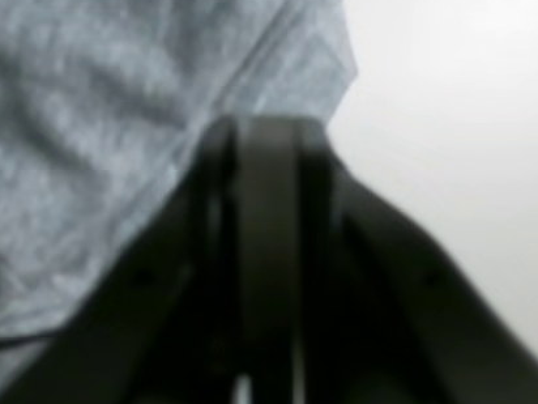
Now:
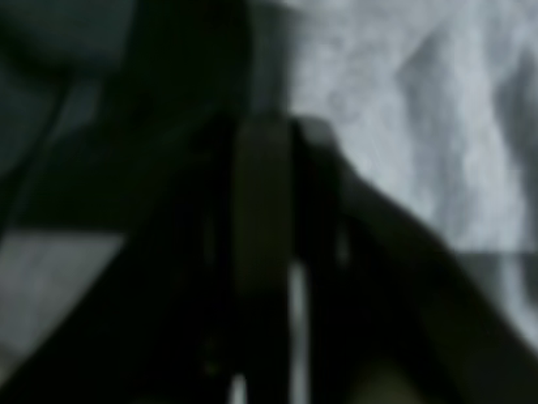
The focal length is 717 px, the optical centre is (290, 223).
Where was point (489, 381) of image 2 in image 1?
on the gripper
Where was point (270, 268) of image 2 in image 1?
moved
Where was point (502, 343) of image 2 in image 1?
on the gripper
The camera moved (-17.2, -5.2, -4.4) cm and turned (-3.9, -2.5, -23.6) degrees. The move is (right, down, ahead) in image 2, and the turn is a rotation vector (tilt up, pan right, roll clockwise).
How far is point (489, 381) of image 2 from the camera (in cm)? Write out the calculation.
In image 1: it moves with the camera, so can't triangulate
Depth ≈ 6.8 cm
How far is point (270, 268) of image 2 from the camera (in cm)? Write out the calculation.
In image 1: it moved, so can't triangulate
Depth ≈ 9.5 cm
